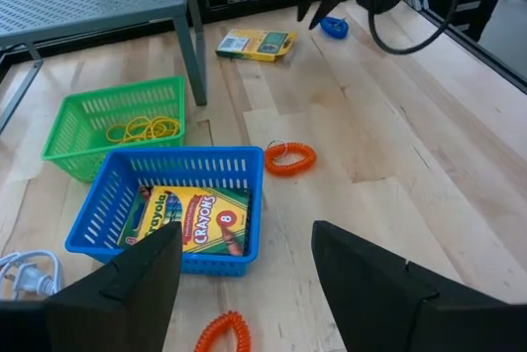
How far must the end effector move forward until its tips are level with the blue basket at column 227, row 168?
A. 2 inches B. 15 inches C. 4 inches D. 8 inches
D.
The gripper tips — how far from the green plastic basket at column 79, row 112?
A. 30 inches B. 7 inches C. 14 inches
C.
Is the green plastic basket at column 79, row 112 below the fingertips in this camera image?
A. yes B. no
B.
